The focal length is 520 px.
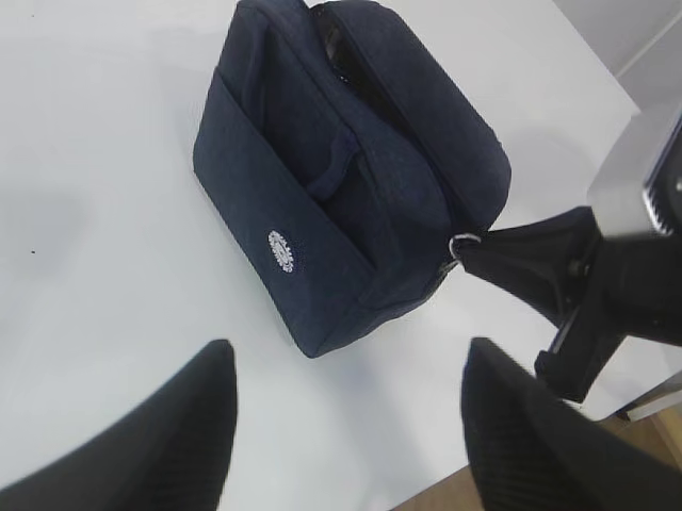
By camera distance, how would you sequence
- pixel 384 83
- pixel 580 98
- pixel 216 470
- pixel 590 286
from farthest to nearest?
pixel 580 98
pixel 384 83
pixel 590 286
pixel 216 470

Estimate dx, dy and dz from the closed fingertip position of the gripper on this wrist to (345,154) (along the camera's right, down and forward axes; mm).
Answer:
(0, -79, 177)

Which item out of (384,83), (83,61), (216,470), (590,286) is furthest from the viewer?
(83,61)

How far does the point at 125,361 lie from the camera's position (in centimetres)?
37.7

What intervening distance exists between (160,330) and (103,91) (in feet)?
0.77

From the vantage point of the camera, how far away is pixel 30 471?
0.33m

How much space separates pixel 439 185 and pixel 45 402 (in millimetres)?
293

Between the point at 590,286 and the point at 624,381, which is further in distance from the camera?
the point at 624,381

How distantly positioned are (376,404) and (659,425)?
4.774 ft

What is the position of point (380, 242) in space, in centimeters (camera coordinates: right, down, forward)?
(2.3, 0.2, 30.4)

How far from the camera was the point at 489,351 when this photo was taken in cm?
10.9

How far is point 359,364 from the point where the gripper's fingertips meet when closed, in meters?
0.32

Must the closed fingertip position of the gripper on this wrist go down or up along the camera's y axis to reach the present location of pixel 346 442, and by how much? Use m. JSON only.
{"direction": "down", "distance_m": 0.124}

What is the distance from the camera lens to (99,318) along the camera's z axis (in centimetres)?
38.6

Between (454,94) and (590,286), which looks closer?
(590,286)

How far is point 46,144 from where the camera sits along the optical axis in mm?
438

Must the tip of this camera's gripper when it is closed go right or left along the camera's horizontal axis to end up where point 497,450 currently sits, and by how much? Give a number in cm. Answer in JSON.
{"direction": "right", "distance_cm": 2.7}

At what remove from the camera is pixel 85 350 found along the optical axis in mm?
372

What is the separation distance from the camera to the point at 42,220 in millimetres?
406

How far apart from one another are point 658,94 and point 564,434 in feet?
4.45

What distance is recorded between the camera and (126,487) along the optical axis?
6.5 cm

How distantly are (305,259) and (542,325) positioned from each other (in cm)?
28.3

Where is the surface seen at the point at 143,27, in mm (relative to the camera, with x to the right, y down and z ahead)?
(-199, -213, 532)

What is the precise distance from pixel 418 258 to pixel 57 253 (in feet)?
0.90

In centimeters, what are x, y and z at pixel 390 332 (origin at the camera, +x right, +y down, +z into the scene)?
(4.3, 8.3, 45.8)

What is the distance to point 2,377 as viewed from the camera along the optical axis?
1.142 feet

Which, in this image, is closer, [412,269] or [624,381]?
[412,269]
